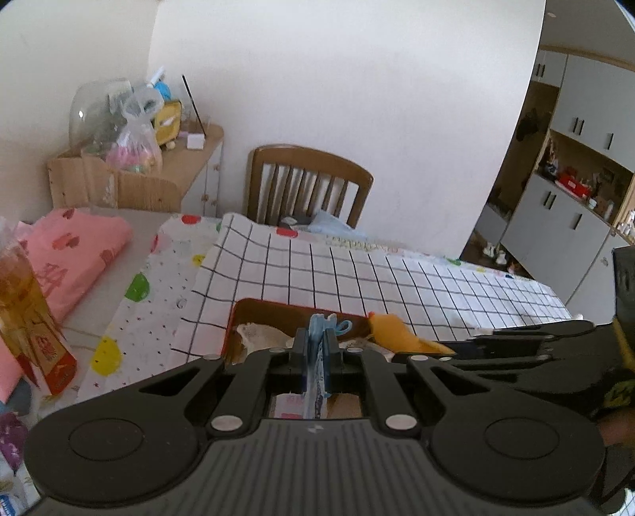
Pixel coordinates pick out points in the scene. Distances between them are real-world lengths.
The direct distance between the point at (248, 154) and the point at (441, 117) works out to 824 mm.
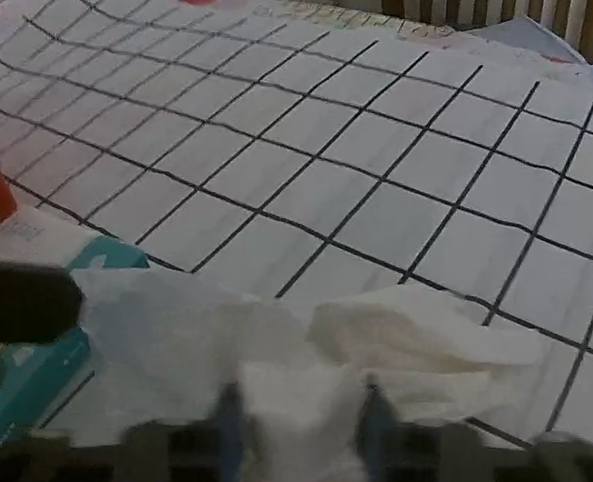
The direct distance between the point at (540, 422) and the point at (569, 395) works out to 16 mm.
